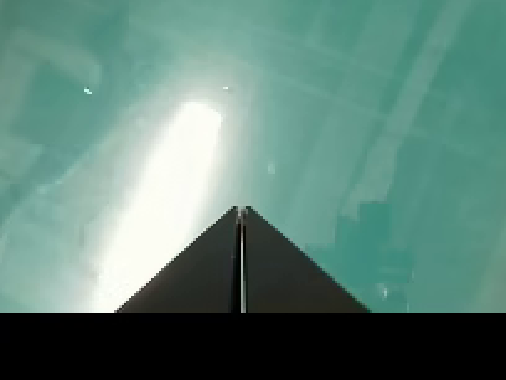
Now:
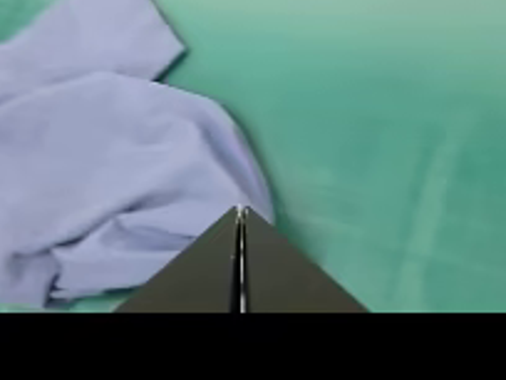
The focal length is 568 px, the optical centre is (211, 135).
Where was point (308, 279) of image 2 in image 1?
on the gripper
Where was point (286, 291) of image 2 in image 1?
on the gripper
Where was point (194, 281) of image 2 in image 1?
on the gripper
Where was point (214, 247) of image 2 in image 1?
on the gripper
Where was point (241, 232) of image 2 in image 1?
on the gripper
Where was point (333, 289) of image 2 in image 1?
on the gripper
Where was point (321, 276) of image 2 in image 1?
on the gripper
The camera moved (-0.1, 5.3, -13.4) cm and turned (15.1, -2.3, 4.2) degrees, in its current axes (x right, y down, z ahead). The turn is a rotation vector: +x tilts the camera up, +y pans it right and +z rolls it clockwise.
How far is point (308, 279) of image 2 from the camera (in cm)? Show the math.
Same point in image 1: it moves with the camera, so can't triangulate
Estimated depth ≈ 11.8 cm
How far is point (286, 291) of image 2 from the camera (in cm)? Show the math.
Same point in image 1: it moves with the camera, so can't triangulate
Estimated depth ≈ 11.2 cm
